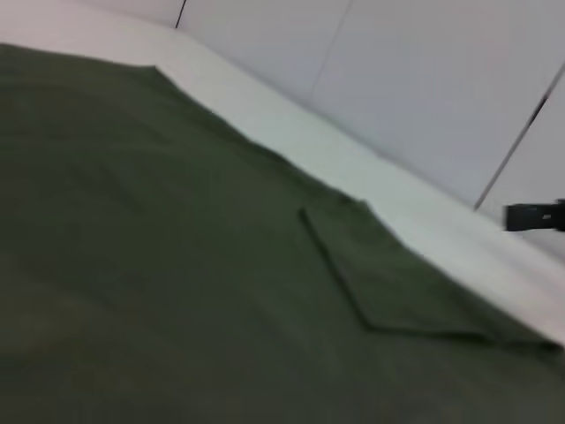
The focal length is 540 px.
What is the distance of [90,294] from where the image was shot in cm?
30.6

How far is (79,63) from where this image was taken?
2.253 ft

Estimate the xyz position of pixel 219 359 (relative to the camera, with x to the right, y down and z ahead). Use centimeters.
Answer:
(-3.2, 8.1, 30.2)

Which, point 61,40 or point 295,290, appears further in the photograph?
point 61,40

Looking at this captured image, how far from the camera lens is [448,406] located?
354mm

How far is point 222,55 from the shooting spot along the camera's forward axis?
116.9 centimetres

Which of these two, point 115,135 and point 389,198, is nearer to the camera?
point 115,135

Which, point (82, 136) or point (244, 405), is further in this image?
point (82, 136)

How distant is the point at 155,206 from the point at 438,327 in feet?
0.823

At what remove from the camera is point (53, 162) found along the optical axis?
430 mm

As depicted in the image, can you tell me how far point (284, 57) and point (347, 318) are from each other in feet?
2.606

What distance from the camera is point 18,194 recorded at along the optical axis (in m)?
0.370

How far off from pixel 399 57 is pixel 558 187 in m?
0.339

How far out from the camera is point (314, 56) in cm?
104.8

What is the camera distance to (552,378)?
0.448 meters

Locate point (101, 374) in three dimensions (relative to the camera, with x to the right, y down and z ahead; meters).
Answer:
(-0.083, 0.076, 0.259)

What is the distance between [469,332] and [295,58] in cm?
75.1
